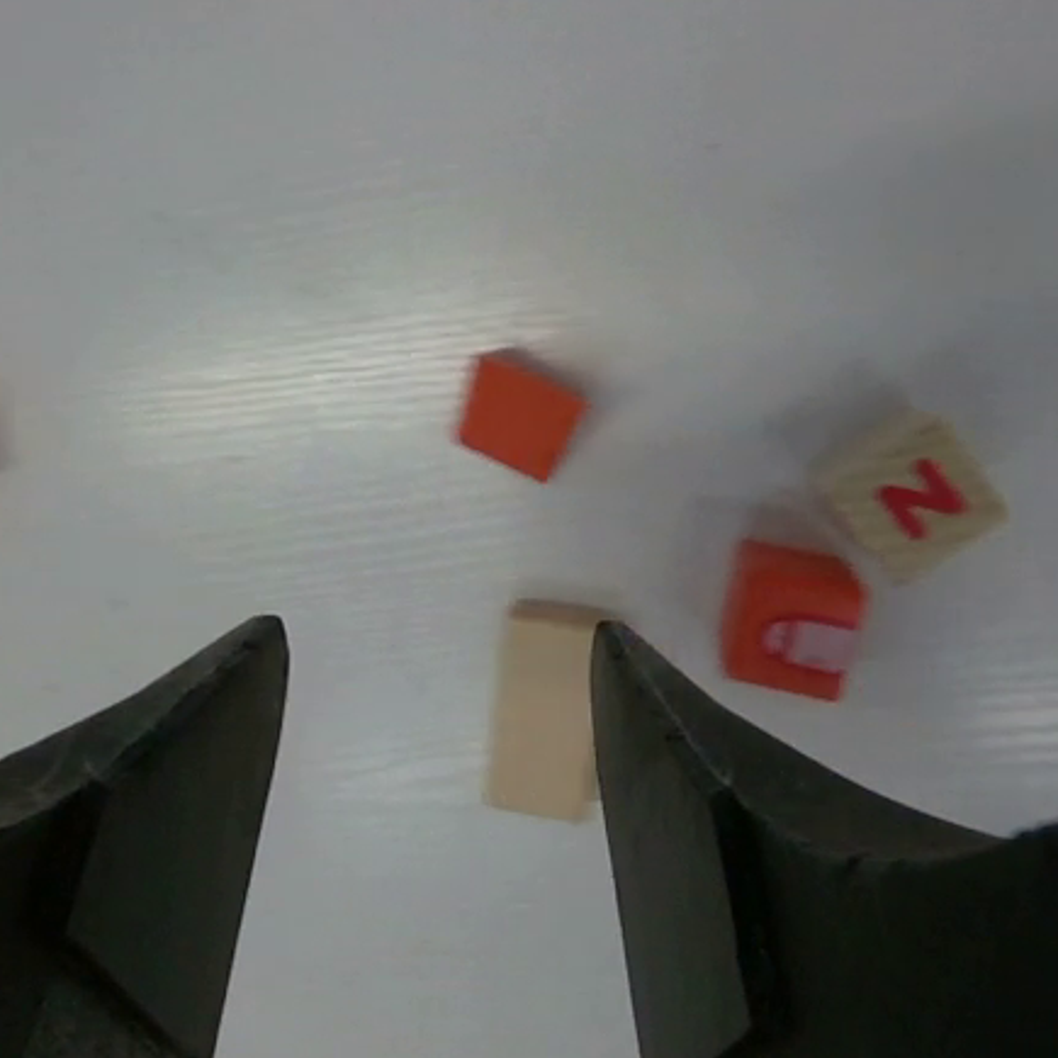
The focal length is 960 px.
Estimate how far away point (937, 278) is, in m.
0.236
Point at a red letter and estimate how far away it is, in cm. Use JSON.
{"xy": [940, 497], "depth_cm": 22.0}
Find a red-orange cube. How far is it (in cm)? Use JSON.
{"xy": [794, 618], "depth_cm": 23.2}
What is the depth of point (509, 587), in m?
0.275
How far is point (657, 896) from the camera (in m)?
0.094
